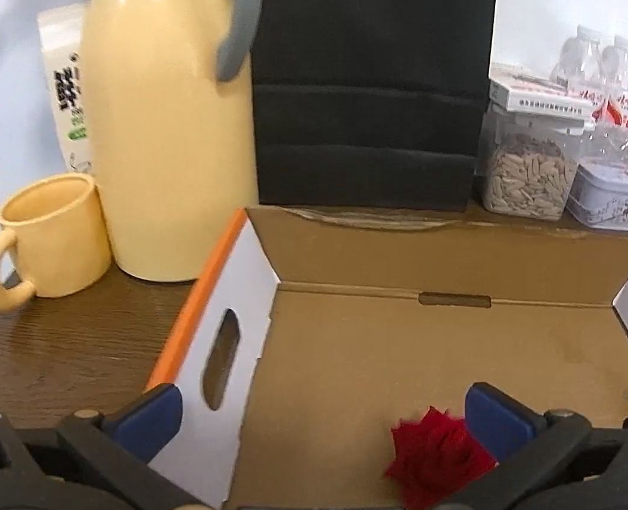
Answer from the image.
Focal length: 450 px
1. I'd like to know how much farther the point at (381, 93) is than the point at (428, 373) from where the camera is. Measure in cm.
The additional distance from the camera to the point at (381, 93), beyond the point at (428, 373), is 13.8 cm.
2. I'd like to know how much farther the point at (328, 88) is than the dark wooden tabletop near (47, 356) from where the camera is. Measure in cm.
The additional distance from the camera to the point at (328, 88), beyond the dark wooden tabletop near (47, 356), is 13.6 cm.
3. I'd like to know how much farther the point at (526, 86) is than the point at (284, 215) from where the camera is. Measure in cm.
The additional distance from the camera to the point at (526, 86), beyond the point at (284, 215), is 6.2 cm.
